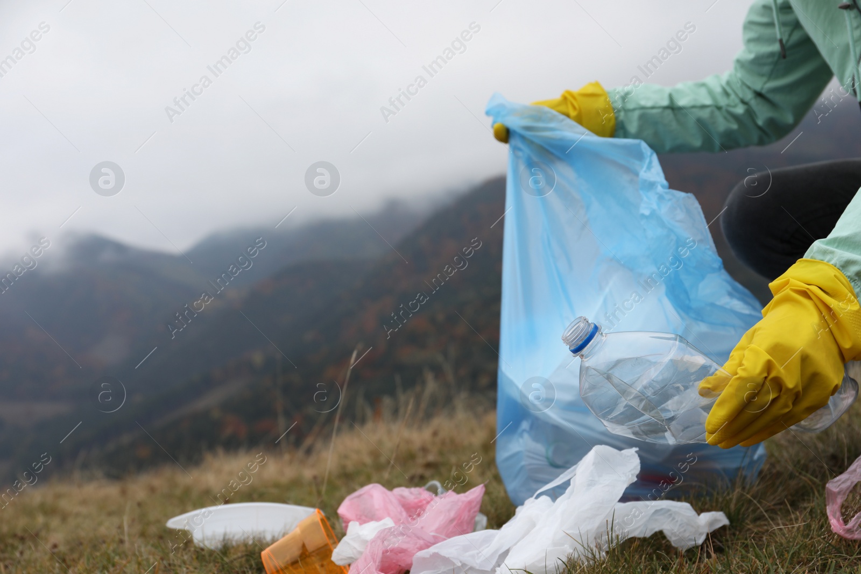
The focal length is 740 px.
Measured in 3D, the distance from the blue plastic trash bag at (607, 281) to the crumpled white plastic bag at (357, 540) is 43 centimetres.
The longest measurement of the white plastic bowl is around 20 centimetres.
In camera coordinates, the white plastic bowl has a depth of 99 centimetres.
For the crumpled white plastic bag at (357, 540) versus the yellow rubber glove at (578, 110), closer to the camera is the crumpled white plastic bag.
